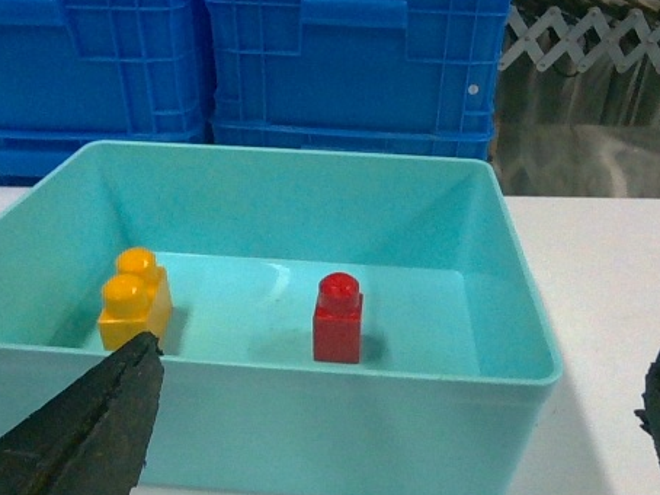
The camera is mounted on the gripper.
Hey, is the red block seen at <336, 316> within 60 centimetres of your fingertips right now? Answer in JSON.
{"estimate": true}
Would the jaws have to travel up or down in the wrist-cam image to be aimed directly at the blue box seen at <313, 421>? Answer in JSON.
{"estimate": "down"}
Tell me how much farther the gripper must advance to line up with the blue box seen at <313, 421>. In cm, please. Answer in JSON.
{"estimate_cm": 10.4}
Relative to the hand, does the blue box seen at <313, 421> fall on the left or right? Answer in JSON.
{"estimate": "left"}
